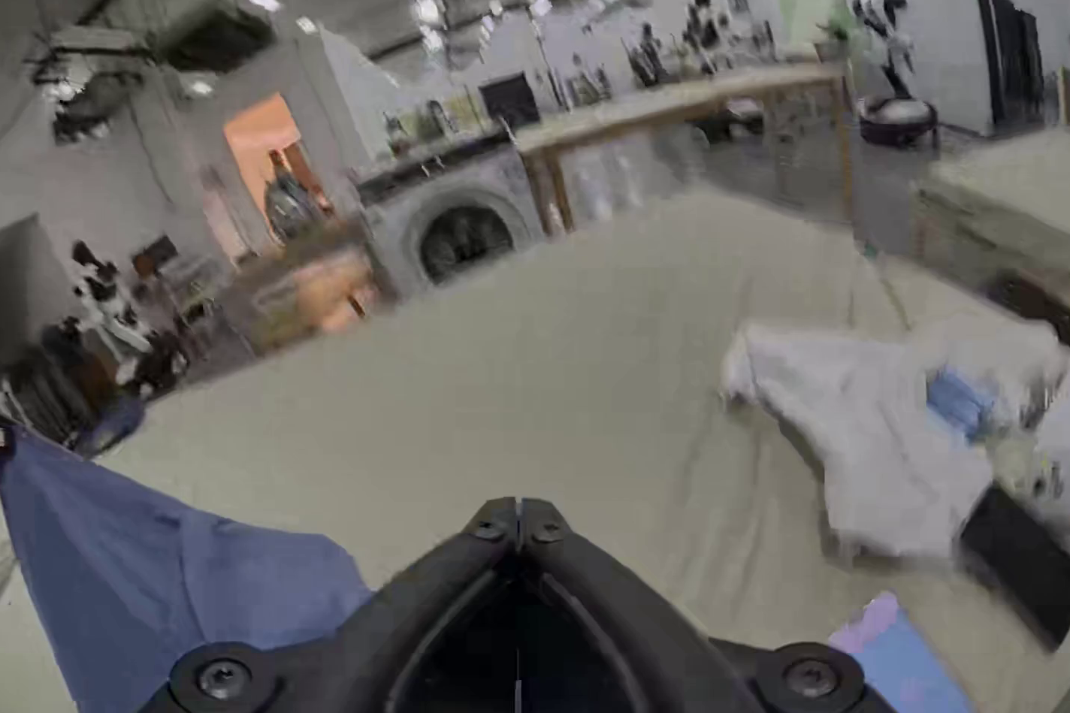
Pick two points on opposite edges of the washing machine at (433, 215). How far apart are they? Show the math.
Real size ≈ 61.1 cm
Opposite edges: (370, 243), (525, 175)
Size in pixels = √((525 - 370)² + (243 - 175)²) = 169 px
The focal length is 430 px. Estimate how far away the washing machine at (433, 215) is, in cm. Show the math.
Depth = focal length · real size / size in pixels = 430 · 61.1 / 169 = 155.5 cm
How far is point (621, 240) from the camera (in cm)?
88.8
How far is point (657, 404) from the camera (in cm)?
46.2
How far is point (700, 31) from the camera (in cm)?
325.5
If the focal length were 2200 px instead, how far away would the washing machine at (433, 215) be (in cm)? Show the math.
Depth = focal length · real size / size in pixels = 2200 · 61.1 / 169 = 795.4 cm
